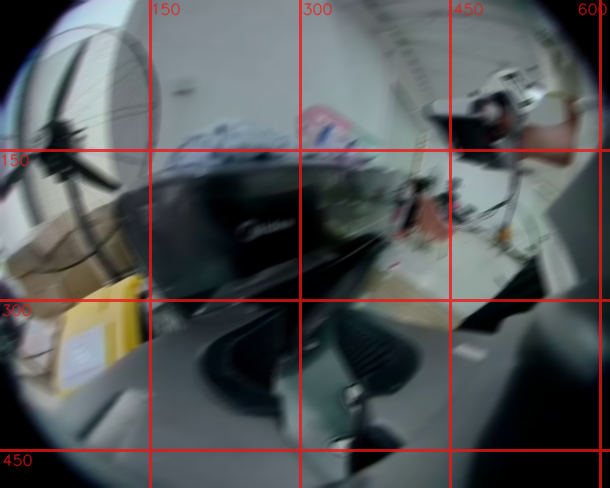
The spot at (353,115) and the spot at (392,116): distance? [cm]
I'd say 128.0 cm.
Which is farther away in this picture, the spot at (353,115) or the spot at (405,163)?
Probably the spot at (405,163).
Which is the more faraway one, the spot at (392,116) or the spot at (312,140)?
The spot at (392,116) is the more distant one.
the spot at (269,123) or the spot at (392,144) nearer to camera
The nearer one is the spot at (269,123).
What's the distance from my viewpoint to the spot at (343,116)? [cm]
It's 93.9 cm away.
